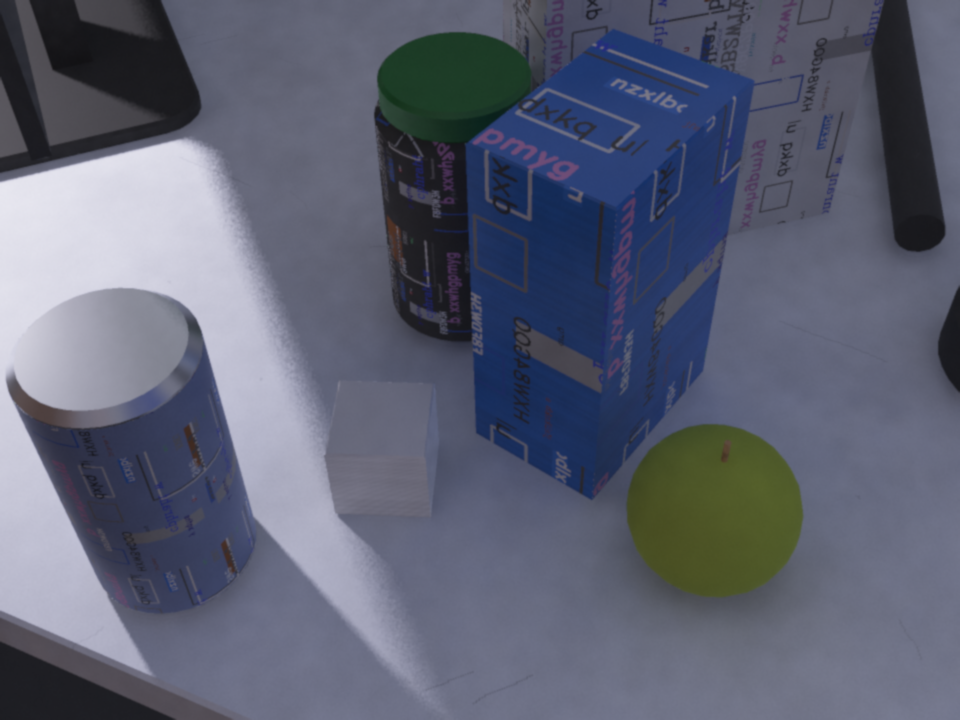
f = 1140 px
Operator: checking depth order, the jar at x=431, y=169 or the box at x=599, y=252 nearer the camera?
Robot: The box.
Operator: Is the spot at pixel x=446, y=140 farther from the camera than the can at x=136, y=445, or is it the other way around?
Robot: The spot at pixel x=446, y=140.
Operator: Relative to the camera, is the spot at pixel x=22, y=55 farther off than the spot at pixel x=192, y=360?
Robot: Yes.
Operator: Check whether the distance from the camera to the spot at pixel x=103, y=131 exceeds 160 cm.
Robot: No.
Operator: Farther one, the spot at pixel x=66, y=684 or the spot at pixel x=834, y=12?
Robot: The spot at pixel x=66, y=684.
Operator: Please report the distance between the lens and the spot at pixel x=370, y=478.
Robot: Around 46.7 cm.
